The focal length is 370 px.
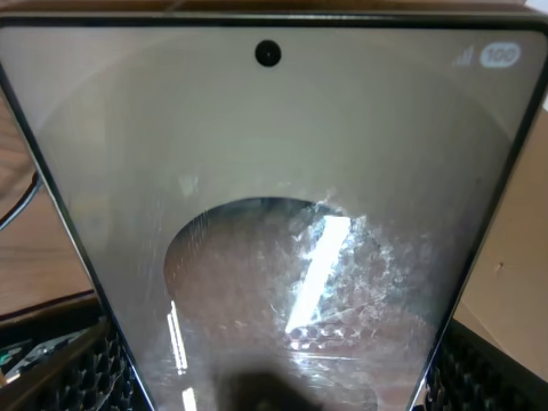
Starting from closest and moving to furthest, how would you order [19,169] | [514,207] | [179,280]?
1. [179,280]
2. [19,169]
3. [514,207]

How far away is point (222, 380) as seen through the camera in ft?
0.316

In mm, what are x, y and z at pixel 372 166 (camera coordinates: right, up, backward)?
(17, 7, -63)

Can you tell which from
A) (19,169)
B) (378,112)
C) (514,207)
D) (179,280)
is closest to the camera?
(378,112)

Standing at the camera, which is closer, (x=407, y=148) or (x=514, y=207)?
(x=407, y=148)

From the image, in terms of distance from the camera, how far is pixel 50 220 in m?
0.272

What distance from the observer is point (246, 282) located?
0.259 feet

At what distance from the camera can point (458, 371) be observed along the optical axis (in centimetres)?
7.7

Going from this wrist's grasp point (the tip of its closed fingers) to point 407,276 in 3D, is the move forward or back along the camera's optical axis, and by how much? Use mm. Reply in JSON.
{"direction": "back", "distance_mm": 19}

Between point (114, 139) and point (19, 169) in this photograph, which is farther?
point (19, 169)

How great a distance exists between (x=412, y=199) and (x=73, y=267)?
360mm

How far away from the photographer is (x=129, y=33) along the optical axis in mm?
55

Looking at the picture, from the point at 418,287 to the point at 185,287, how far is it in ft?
0.163

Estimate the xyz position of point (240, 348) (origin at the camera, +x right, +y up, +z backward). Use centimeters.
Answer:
(-0.8, -3.4, -9.0)

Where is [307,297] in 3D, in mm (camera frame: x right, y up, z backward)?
(7, -20, -80)

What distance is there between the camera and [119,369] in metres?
0.086

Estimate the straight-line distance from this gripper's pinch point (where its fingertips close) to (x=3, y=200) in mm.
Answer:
213

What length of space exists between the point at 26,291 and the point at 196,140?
1.151ft

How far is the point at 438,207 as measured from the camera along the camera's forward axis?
0.067m

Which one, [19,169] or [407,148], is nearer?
[407,148]

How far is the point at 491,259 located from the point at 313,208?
35.43 inches

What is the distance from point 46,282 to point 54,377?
32.5 cm

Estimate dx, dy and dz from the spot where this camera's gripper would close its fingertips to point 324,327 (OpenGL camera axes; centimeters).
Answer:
(0.8, 0.6, 1.1)

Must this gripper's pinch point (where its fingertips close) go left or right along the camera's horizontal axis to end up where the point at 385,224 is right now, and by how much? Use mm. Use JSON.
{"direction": "right", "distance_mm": 18}

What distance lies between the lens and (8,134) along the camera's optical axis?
0.191 metres

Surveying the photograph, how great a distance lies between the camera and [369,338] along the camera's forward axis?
86 millimetres
